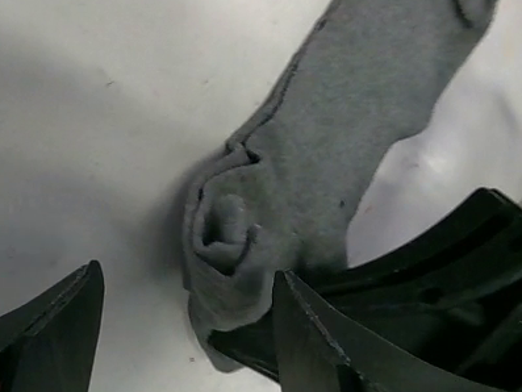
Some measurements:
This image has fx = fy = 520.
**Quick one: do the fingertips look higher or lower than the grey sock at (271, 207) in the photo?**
lower

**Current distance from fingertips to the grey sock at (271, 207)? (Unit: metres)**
0.06

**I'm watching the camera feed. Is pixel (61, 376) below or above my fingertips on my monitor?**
below

